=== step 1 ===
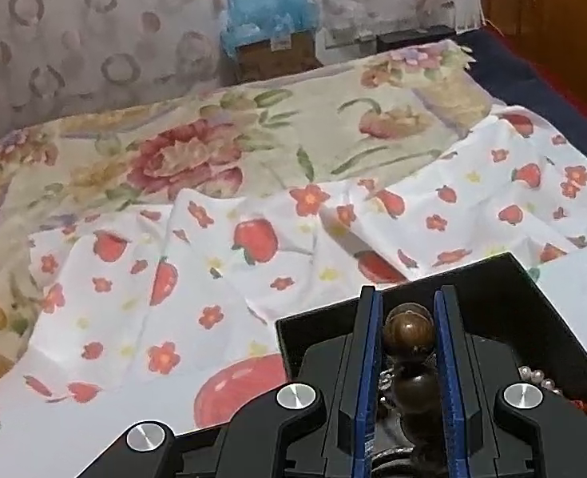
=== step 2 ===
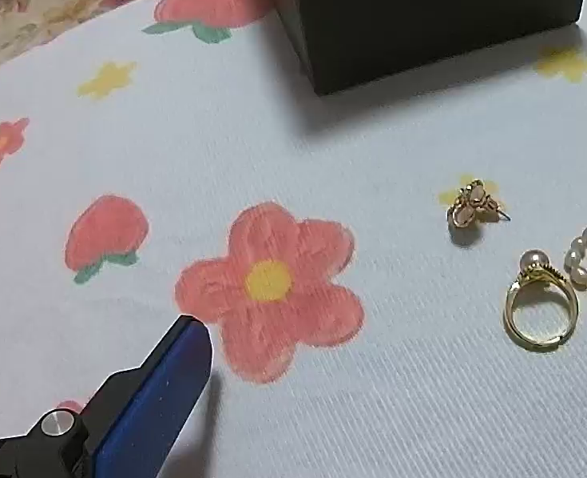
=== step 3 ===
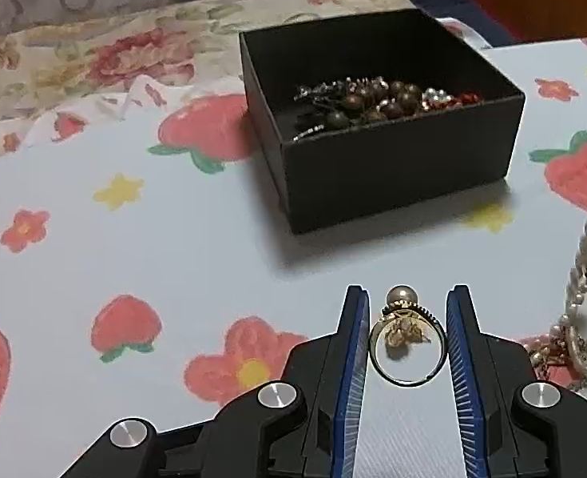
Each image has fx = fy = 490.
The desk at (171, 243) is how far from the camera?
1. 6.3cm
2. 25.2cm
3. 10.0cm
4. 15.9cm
2.

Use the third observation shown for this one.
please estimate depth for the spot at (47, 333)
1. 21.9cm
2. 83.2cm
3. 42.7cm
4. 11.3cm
1.

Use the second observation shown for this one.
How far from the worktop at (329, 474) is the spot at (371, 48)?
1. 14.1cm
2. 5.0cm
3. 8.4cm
1.

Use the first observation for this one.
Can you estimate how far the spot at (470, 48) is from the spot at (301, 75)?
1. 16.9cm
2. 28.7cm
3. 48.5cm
3.

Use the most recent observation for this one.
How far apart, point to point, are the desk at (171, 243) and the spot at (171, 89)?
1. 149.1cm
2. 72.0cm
2.

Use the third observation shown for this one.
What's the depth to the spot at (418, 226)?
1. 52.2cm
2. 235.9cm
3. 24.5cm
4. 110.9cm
3.

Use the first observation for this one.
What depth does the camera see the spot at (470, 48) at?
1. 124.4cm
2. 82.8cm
1.

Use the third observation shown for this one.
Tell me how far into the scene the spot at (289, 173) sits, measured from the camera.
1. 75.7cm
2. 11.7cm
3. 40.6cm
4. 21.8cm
4.

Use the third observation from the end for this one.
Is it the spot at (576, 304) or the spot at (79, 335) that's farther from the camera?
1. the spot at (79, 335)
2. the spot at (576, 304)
1.

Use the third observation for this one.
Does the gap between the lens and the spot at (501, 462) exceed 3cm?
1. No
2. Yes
2.

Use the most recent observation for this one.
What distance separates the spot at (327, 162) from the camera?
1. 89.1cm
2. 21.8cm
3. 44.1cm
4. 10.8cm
2.

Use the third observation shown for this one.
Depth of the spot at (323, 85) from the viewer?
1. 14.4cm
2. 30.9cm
2.

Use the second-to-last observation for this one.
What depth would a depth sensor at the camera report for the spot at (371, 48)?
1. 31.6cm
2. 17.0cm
2.

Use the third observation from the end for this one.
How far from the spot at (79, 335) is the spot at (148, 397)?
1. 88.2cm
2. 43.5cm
2.

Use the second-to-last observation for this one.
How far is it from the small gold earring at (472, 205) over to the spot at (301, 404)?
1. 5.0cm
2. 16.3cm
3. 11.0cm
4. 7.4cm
4.

